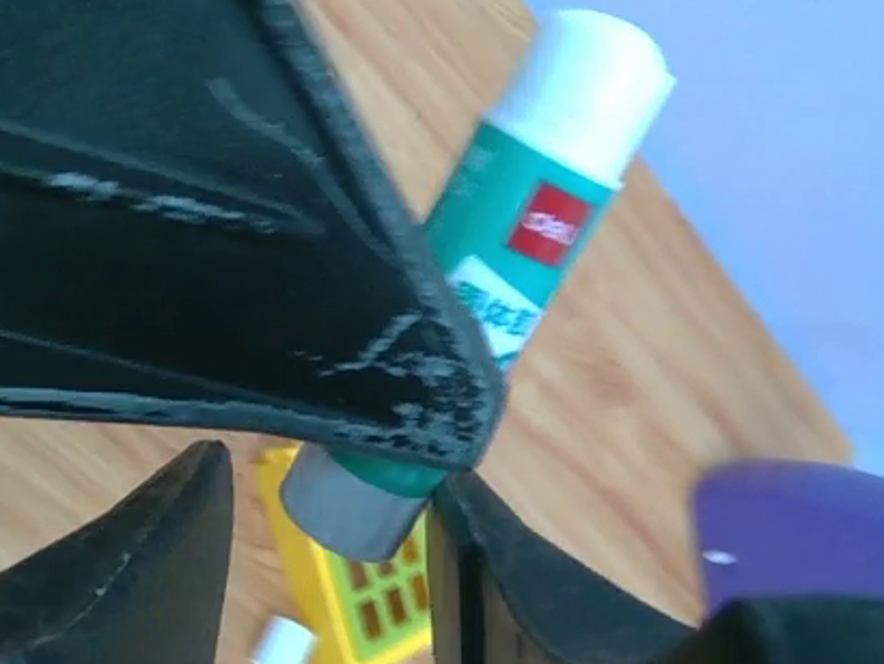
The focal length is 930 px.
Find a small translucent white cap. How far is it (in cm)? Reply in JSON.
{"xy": [581, 102], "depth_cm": 10.5}
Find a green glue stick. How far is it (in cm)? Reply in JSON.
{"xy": [537, 182], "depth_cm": 10.7}
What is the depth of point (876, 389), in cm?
64.5
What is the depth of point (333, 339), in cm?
10.4
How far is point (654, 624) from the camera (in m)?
0.08
